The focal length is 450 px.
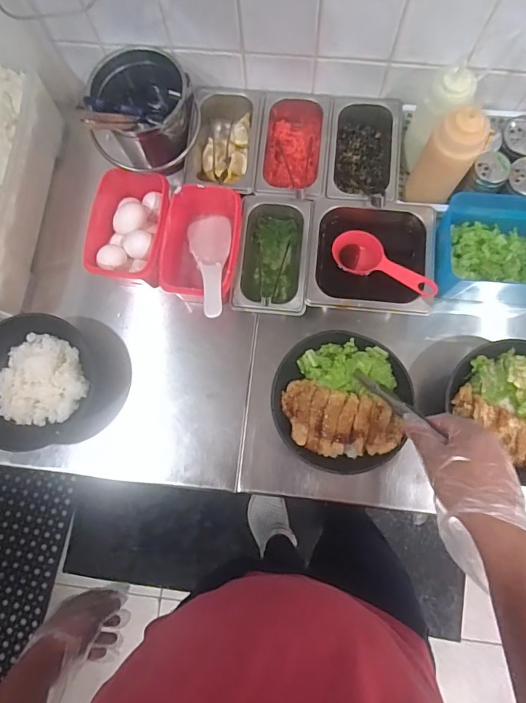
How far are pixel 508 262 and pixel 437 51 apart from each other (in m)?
0.30

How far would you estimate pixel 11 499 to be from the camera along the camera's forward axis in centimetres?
141.8

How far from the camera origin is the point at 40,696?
0.52 meters

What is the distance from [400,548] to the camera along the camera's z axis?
134.6 centimetres

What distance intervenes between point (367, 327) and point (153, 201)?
37.7 cm

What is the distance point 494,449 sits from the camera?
44.2 cm

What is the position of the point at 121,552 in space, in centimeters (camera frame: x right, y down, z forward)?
(-42.5, 60.3, 138.3)

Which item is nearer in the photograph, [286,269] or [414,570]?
[286,269]

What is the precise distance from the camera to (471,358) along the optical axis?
1.981 ft

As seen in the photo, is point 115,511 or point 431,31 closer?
point 431,31

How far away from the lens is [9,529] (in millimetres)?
1409

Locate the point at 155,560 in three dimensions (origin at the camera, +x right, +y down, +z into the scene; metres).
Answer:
(-0.319, 0.621, 1.370)

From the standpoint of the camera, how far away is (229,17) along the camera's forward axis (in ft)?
1.91

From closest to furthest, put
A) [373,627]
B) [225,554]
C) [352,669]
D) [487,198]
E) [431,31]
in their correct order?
[352,669], [373,627], [431,31], [487,198], [225,554]

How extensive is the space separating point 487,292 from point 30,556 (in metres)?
1.44

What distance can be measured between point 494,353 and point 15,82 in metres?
0.77

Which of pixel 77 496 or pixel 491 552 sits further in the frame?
pixel 77 496

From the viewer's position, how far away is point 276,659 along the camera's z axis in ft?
1.03

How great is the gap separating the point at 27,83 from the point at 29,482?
1.17 meters

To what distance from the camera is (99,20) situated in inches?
24.08

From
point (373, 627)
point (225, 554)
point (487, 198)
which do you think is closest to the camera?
point (373, 627)

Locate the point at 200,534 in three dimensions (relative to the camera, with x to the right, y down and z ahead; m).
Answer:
(-0.183, 0.539, 1.350)

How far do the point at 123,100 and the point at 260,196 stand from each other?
24.8 centimetres
